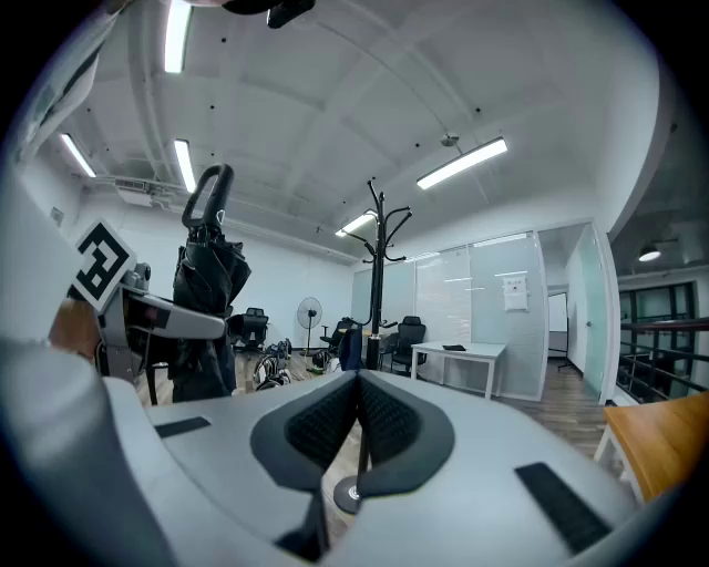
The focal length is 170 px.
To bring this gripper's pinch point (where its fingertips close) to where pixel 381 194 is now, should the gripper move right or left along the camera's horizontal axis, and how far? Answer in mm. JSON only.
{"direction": "right", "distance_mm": 149}

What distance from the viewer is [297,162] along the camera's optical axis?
9.160 feet

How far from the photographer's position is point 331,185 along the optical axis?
344.7 centimetres

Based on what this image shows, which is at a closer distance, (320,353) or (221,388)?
(221,388)

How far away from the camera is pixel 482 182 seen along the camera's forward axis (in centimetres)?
233.9

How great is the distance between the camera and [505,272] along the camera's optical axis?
210.3 centimetres

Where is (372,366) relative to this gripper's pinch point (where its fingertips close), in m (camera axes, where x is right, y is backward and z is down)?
(0.085, -0.696, 0.355)

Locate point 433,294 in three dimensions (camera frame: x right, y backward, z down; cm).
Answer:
(148.1, -308.0, 15.1)

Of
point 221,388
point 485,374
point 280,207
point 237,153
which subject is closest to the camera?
point 221,388

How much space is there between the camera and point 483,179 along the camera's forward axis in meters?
2.294

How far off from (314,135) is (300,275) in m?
3.225

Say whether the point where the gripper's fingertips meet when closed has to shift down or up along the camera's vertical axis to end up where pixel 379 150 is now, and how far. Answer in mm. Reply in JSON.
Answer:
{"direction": "up", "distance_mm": 2486}

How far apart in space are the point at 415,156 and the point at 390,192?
0.955m

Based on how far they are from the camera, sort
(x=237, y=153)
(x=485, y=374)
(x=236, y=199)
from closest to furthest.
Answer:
(x=485, y=374)
(x=237, y=153)
(x=236, y=199)

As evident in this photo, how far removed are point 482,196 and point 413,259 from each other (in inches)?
74.53

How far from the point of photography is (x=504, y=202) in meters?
2.160

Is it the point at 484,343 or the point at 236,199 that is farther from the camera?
the point at 236,199

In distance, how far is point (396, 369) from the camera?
3.363 meters

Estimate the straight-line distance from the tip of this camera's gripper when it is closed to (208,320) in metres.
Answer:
0.152

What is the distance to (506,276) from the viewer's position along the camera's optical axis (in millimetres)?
2075

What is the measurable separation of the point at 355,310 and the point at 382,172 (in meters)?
3.596

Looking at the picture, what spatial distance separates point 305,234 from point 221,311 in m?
4.773

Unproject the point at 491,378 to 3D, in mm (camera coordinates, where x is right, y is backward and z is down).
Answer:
(1367, -1306, 941)

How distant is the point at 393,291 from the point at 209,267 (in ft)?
12.649

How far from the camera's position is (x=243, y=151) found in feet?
7.722

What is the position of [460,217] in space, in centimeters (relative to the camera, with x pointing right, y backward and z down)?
(201.4, -283.9, -134.9)

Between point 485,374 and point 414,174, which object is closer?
point 485,374
